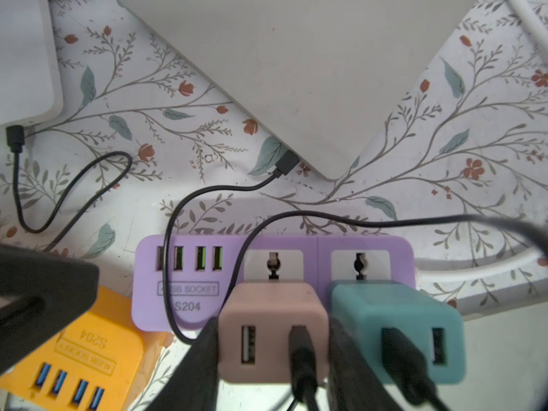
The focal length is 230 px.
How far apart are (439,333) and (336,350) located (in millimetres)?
42

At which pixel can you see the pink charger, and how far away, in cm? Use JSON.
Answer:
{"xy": [273, 341], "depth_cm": 8.3}

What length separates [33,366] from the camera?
0.124 m

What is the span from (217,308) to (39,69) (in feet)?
0.642

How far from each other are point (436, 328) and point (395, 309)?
15mm

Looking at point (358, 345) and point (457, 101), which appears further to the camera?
point (457, 101)

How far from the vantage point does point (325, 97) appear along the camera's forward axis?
0.159 metres

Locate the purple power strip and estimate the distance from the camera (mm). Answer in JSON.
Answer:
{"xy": [193, 284], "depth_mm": 130}

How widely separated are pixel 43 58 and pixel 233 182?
155 millimetres

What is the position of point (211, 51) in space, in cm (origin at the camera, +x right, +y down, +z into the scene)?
(-4.5, -10.2, 16.2)

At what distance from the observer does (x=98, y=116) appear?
6.67 inches

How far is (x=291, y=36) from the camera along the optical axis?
163mm

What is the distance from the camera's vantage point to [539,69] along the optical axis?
0.179 m

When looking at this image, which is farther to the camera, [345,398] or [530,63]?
[530,63]

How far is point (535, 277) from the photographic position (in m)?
0.164

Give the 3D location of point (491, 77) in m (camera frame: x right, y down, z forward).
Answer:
(0.170, -0.094, 0.178)

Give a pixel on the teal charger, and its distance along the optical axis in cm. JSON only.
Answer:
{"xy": [372, 308], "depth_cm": 9.1}

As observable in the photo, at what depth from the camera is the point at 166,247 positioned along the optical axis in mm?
132

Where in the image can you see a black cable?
[339,217]

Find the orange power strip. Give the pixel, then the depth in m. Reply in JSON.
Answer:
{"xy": [90, 348], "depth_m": 0.126}

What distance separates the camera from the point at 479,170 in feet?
0.561

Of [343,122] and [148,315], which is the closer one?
[148,315]
